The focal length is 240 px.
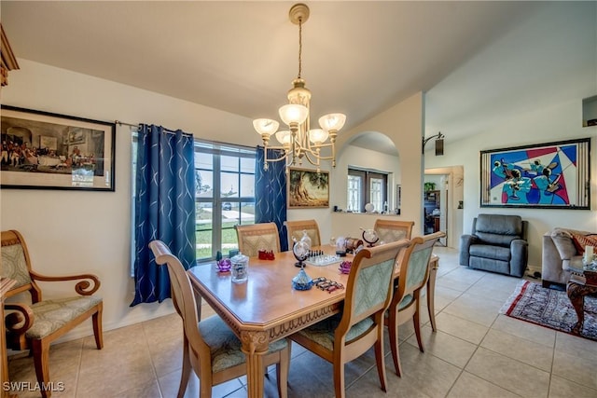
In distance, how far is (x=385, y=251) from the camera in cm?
135

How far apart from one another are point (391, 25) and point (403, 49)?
37cm

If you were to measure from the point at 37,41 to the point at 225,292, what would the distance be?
2.33 meters

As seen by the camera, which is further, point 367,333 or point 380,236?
point 380,236

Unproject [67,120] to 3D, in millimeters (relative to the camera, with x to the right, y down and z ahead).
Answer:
(-2034, -690, 2076)

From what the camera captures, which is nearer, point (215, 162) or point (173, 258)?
point (173, 258)

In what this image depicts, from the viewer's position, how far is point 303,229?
2781 mm

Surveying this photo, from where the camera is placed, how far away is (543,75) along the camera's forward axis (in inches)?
118

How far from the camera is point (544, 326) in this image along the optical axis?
93.5 inches

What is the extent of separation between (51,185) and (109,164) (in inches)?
17.5

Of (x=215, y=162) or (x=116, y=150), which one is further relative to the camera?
(x=215, y=162)

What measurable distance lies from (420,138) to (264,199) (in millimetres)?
2214

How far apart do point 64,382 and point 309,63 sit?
3227mm

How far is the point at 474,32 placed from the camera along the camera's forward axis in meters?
2.19

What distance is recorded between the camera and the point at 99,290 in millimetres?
2273

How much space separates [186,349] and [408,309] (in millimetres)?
1642

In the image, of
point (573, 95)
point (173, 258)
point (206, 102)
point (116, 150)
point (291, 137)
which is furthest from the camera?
point (573, 95)

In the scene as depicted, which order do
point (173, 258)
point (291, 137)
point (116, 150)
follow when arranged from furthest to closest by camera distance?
point (116, 150) → point (291, 137) → point (173, 258)

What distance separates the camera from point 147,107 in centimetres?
246

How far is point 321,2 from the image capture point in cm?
172

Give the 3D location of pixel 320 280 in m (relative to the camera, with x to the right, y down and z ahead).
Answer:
(0.15, 0.54, 1.58)

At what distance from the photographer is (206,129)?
284 centimetres

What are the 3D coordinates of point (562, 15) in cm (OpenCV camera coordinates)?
(238, -166, 213)
